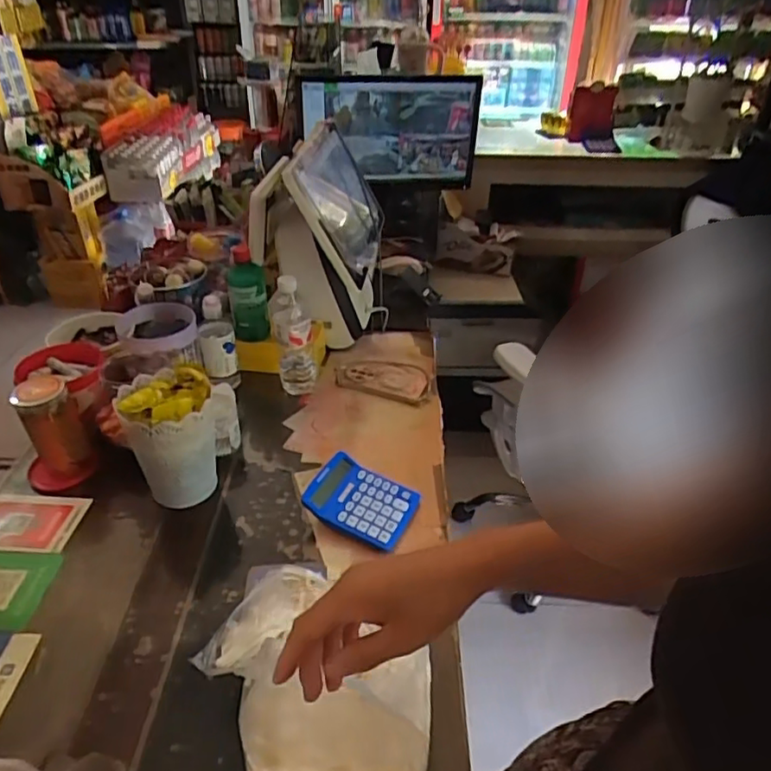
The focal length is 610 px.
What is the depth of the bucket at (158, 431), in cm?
88.6
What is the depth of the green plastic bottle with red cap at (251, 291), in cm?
111.1
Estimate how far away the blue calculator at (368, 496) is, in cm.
87.6
